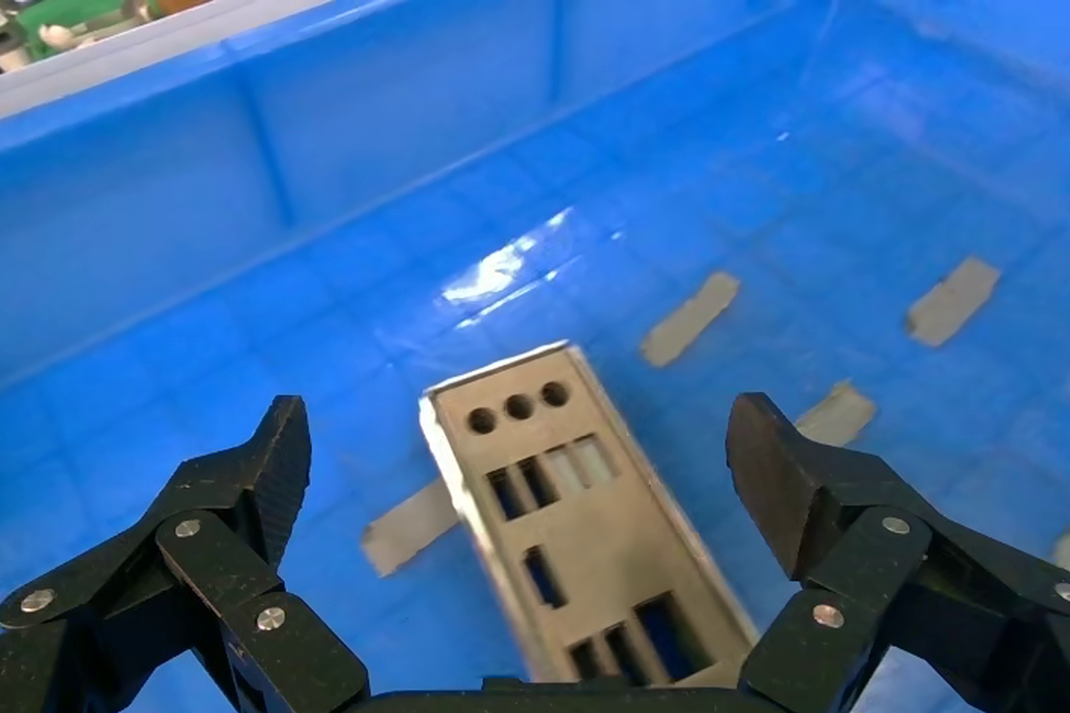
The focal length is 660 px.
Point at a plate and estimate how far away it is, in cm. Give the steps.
Pixel: (600, 529)
Endpoints: (491, 577), (670, 495)
Apparent span = √((670 - 491)² + (577 - 495)²) = 197 px
True span ≈ 4.6 cm
Distance from the camera = focal length × true span / apparent span = 660 × 4.6 / 197 = 15.4 cm
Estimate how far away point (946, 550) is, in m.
0.101
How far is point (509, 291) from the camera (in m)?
0.208
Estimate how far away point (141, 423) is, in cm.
18.4
